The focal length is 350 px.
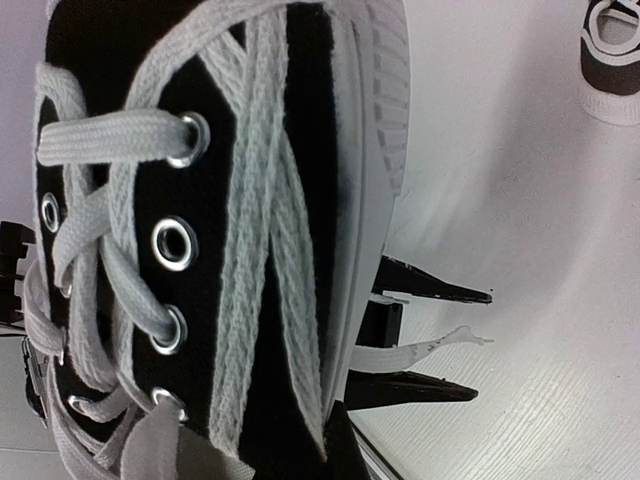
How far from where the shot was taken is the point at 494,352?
0.274 meters

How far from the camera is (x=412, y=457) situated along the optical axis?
30.6 cm

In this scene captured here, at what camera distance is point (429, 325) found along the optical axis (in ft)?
1.083

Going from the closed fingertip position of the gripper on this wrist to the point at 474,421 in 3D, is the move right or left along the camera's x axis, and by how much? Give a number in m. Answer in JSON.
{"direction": "right", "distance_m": 0.150}

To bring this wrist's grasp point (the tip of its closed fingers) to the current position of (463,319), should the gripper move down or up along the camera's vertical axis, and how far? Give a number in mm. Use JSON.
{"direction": "down", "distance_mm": 24}

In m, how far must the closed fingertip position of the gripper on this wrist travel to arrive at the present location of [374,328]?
0.139

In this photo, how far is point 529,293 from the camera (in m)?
0.261

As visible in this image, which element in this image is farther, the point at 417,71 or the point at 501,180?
the point at 417,71

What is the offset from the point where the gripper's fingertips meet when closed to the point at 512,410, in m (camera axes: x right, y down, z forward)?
(0.176, 0.100, 0.153)

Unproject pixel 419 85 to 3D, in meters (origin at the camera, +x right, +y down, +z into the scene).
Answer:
(0.134, -0.195, 0.389)

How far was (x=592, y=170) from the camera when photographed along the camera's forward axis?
230 millimetres

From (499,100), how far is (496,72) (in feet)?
0.123

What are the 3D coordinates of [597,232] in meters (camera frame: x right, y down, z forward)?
(0.240, -0.007, 0.222)

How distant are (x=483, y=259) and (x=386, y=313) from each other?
0.132 meters

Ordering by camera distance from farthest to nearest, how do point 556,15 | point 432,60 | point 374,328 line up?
point 432,60 > point 556,15 > point 374,328

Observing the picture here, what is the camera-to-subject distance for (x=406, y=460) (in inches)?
12.21

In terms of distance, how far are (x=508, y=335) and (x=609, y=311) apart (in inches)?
3.76

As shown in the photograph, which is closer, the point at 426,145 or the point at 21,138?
the point at 426,145

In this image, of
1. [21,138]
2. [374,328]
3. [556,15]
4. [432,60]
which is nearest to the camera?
[374,328]

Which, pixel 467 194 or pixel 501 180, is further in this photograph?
pixel 467 194

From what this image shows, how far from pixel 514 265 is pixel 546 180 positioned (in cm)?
8.5

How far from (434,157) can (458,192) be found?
0.053 meters

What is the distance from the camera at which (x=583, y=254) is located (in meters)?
0.229

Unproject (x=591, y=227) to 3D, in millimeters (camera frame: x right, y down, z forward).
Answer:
(236, -11, 226)

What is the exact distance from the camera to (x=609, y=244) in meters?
0.212

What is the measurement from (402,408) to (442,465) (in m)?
0.078

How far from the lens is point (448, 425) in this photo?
0.288m
